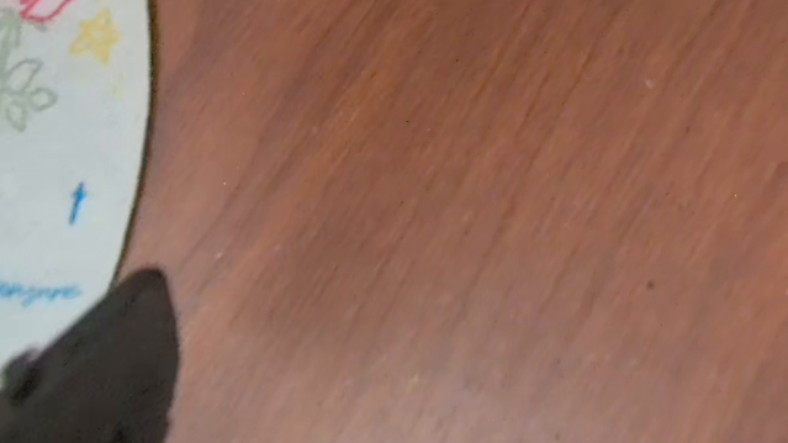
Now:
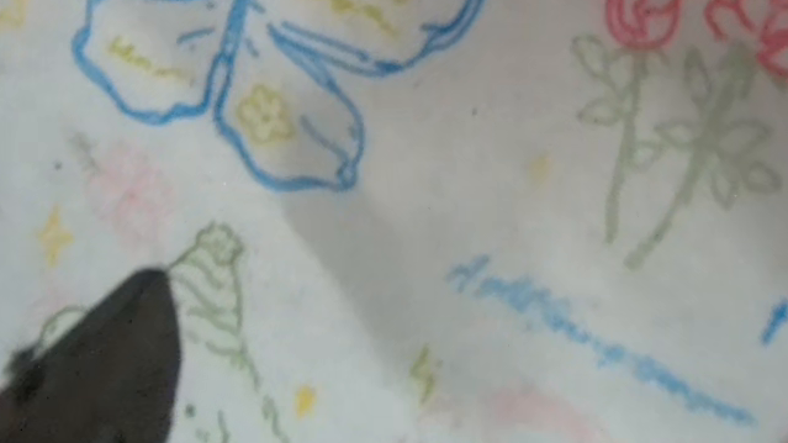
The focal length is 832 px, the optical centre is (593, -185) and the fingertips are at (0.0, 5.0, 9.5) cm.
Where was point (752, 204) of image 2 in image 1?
[40, 120]
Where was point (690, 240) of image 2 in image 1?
[0, 167]
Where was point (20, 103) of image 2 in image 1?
out of view
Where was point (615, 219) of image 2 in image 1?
out of view
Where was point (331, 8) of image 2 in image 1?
out of view
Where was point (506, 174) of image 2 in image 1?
out of view
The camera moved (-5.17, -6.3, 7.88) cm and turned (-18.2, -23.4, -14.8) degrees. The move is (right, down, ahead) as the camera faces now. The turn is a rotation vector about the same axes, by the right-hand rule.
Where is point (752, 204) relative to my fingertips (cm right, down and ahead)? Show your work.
In image 1: (40, 120)
Lens distortion: small
Corrected for the turn = (40, 120) rotated by (18.2, 23.4, 14.8) degrees = (437, -264)
Shift in y = -264 - 204 = -468 px
Pixels from centre = -264 - (-185) = -79 px
Depth = (focal length * move down - pixels from centre * move ahead) / shift = (832 * (-6.3) - (-79) * 7.88) / (-468) = (-5241.6 - (-622.52)) / (-468) = -4619.08 / (-468) = 9.9 cm
Right of the camera ~ 1.9 cm
Down from the camera ~ 4.3 cm
From the fingertips = (right, down, depth) - fingertips = (1.9, 4.3, 9.9) - (0.0, 5.0, 9.5) = (1.9, -0.7, 0.4) cm
Between the fingers? maybe
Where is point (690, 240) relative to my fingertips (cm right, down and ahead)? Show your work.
In image 1: (0, 167)
Lens distortion: small
Corrected for the turn = (0, 167) rotated by (18.2, 23.4, 14.8) degrees = (407, -237)
Shift in y = -237 - 240 = -477 px
Pixels from centre = -237 - (-185) = -52 px
Depth = (focal length * move down - pixels from centre * move ahead) / shift = (832 * (-6.3) - (-52) * 7.88) / (-477) = (-5241.6 - (-409.76)) / (-477) = -4831.84 / (-477) = 10.1 cm
Right of the camera ~ 1.2 cm
Down from the camera ~ 4.8 cm
From the fingertips = (right, down, depth) - fingertips = (1.2, 4.8, 10.1) - (0.0, 5.0, 9.5) = (1.2, -0.2, 0.6) cm
Between the fingers? maybe
